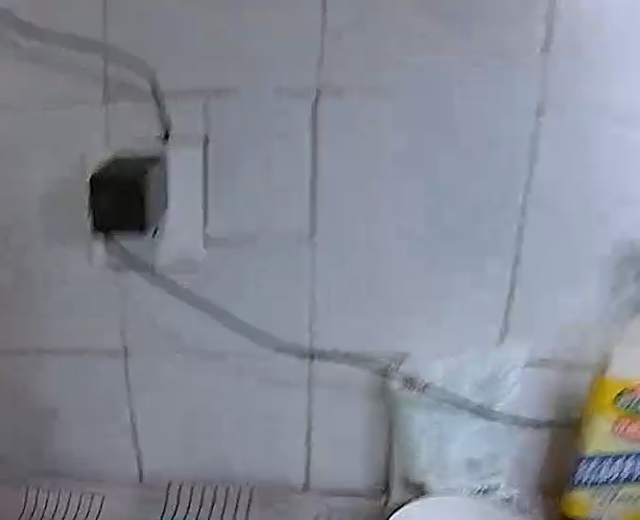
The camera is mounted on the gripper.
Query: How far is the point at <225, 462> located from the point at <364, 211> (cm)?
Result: Just about 24.3 cm.
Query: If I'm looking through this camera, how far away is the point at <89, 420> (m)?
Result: About 0.577 m from the camera.
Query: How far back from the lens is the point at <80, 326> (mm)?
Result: Its depth is about 550 mm.
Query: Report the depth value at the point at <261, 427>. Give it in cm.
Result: The camera is 57.2 cm from the point at <261, 427>.
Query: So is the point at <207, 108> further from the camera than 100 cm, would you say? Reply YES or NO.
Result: NO
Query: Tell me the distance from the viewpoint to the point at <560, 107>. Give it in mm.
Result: Roughly 472 mm from the viewpoint.
